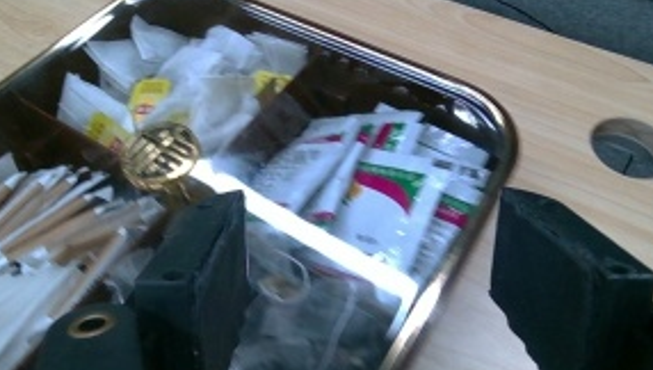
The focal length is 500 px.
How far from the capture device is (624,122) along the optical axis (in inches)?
12.63

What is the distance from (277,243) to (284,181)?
0.048 m

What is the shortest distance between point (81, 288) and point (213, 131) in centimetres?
10.0

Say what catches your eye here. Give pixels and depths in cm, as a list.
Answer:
- gold knob (160, 154): 20.8 cm

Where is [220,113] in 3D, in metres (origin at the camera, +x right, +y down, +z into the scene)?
(-0.058, -0.039, 0.272)

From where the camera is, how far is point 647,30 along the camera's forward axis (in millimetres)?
1334

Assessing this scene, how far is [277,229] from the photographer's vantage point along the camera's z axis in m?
0.220

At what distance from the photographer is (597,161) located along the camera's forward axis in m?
0.303

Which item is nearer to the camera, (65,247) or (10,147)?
(65,247)

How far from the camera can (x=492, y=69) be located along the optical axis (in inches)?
13.83

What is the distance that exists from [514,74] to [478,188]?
14.4 cm

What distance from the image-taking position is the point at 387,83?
28.2cm

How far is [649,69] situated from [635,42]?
1.173m

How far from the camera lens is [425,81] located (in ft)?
0.868

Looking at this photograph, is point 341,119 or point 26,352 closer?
point 26,352

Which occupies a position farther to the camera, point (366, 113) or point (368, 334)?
point (366, 113)

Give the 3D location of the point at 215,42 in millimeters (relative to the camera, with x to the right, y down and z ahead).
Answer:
(-68, -87, 304)

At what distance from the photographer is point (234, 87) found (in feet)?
0.910
